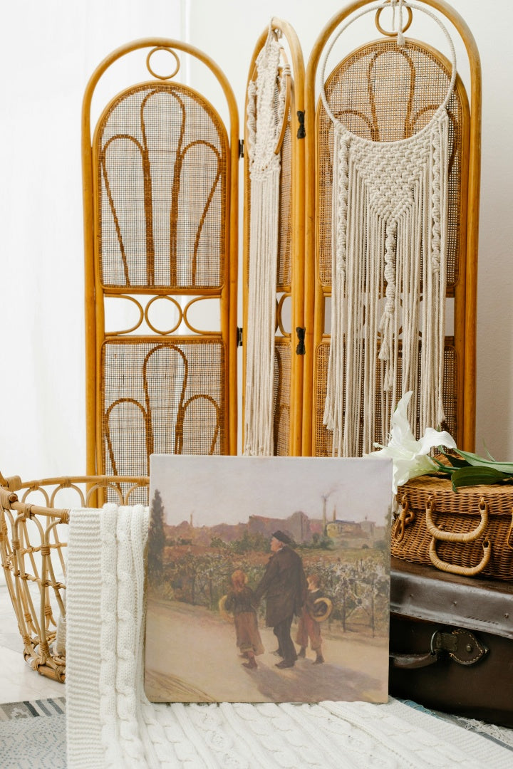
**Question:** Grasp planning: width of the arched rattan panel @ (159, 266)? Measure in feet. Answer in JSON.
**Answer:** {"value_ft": 1.4}

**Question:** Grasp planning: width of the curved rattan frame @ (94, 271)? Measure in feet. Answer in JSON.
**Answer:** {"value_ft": 1.4}

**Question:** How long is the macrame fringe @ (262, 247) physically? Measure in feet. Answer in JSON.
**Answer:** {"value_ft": 3.7}

